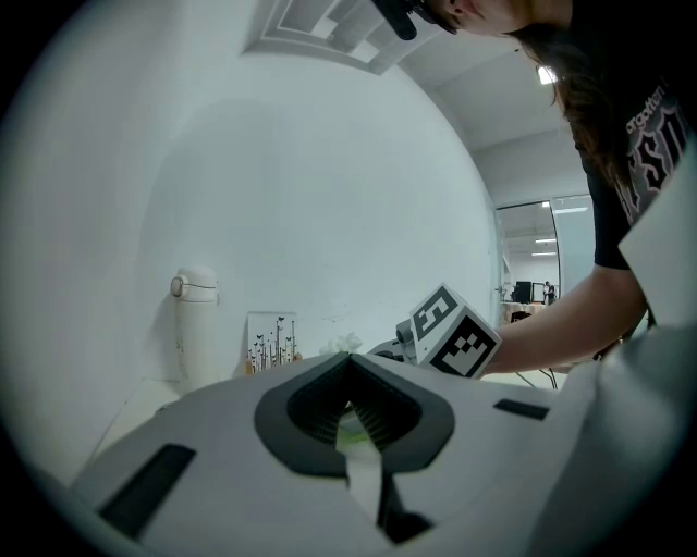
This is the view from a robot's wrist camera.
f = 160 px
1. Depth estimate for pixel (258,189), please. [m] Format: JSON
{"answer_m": 0.27}
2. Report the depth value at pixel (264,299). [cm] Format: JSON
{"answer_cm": 28}
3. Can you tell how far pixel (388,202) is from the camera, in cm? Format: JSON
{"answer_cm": 47}
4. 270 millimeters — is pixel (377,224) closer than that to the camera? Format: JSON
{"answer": false}
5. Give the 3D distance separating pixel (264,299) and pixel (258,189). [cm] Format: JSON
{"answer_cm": 21}
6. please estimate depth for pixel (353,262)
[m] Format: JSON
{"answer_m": 0.40}
